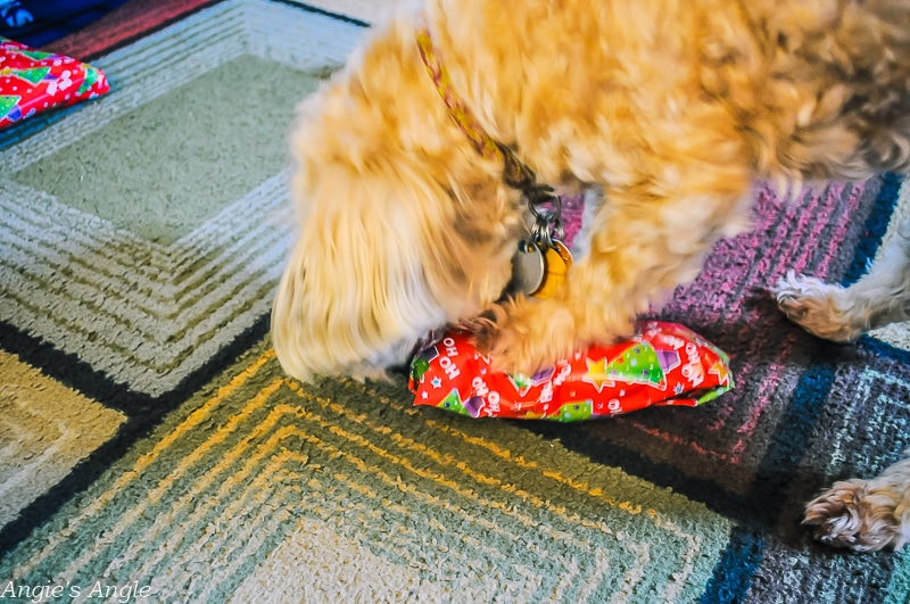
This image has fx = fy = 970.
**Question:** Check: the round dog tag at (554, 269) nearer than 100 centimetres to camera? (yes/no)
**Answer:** yes

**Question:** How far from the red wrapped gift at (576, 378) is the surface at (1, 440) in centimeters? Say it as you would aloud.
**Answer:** thirty-two centimetres

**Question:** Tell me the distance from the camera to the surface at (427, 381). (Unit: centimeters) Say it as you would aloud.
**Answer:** fifty-two centimetres

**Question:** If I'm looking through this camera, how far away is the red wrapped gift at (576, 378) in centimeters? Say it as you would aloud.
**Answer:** fifty-two centimetres

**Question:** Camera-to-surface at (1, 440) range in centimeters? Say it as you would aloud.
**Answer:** fifty-three centimetres

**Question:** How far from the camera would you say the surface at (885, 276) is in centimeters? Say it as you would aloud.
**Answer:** fifty-eight centimetres

